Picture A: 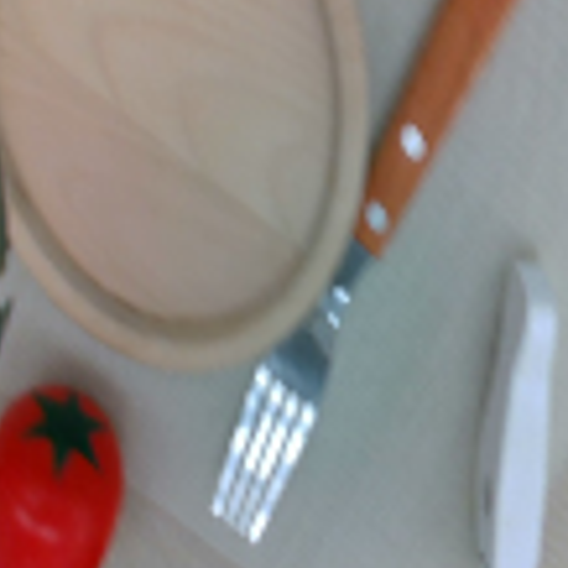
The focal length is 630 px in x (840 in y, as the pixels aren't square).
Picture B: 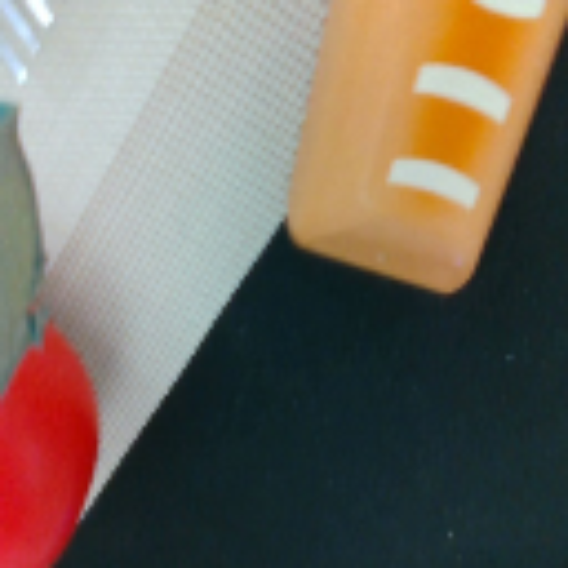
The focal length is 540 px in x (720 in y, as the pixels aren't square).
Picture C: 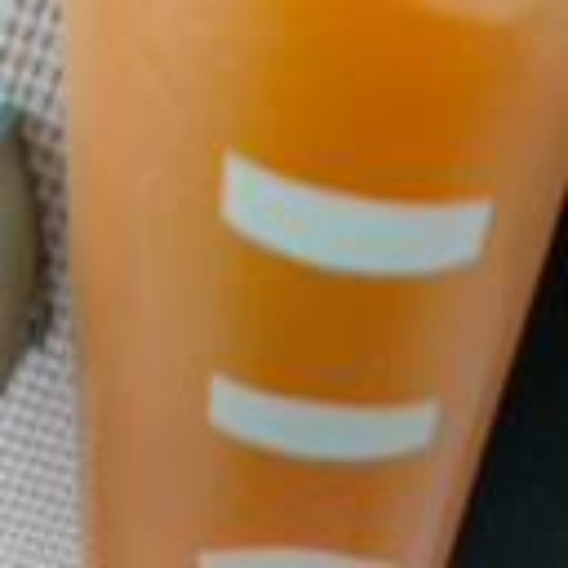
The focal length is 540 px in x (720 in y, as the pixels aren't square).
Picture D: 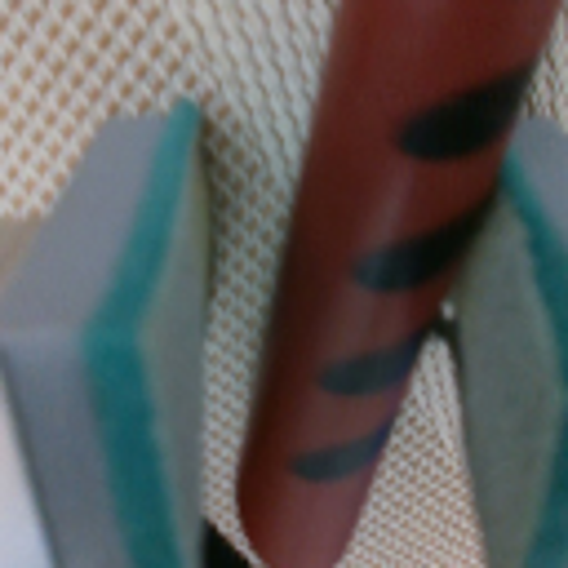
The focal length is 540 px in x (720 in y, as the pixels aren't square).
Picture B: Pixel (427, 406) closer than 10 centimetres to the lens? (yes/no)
no

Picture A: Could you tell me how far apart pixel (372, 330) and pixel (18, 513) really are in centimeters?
14.0

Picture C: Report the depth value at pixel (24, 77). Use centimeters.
9.1

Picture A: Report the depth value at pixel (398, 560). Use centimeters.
28.0

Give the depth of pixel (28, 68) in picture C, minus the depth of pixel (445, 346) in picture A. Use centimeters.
-15.5

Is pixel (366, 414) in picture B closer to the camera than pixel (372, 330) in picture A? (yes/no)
yes

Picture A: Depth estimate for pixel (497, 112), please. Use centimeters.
21.7

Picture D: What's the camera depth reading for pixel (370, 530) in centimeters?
13.7

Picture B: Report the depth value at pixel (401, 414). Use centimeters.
18.3

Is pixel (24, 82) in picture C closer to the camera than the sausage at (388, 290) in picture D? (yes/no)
no

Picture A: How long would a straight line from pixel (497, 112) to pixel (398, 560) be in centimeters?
15.1

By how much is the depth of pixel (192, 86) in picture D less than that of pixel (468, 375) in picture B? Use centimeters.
8.7

